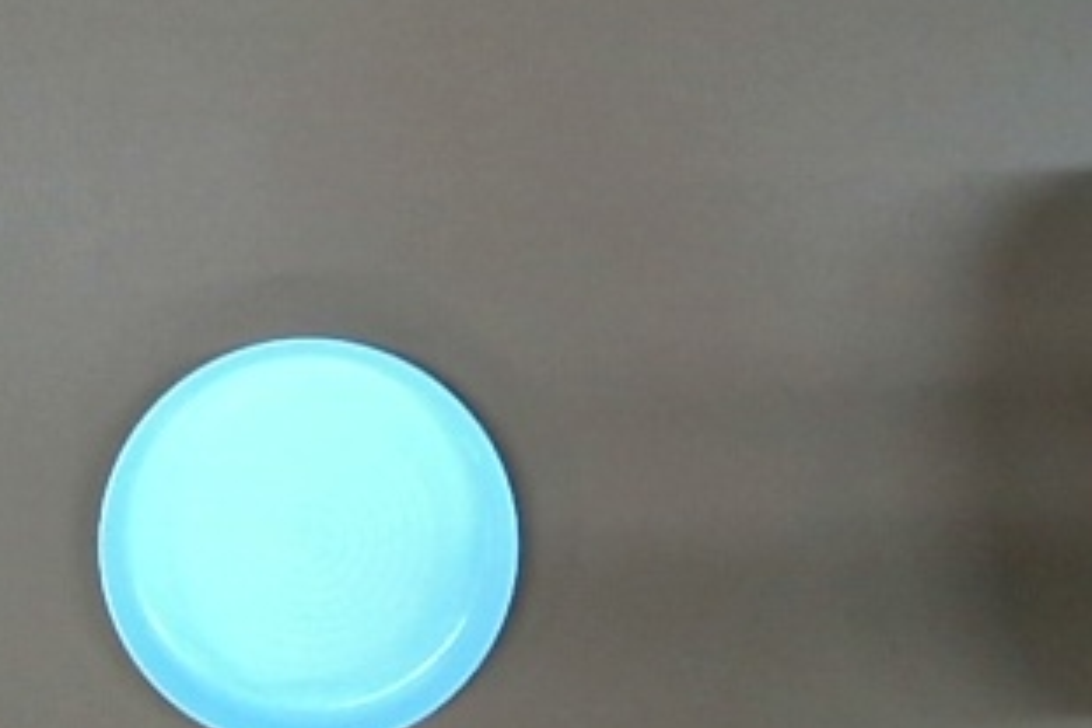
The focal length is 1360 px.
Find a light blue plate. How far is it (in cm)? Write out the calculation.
Location: (309, 509)
Edges: (99, 546), (516, 546)
Size in the image = 516 − 99 = 417 px
True size ≈ 18.5 cm
Distance from the camera = focal length × true size / size in the image = 1360 × 18.5 / 417 = 60.3 cm
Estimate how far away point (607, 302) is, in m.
0.619
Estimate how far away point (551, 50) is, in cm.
61.1
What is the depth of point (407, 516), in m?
0.616
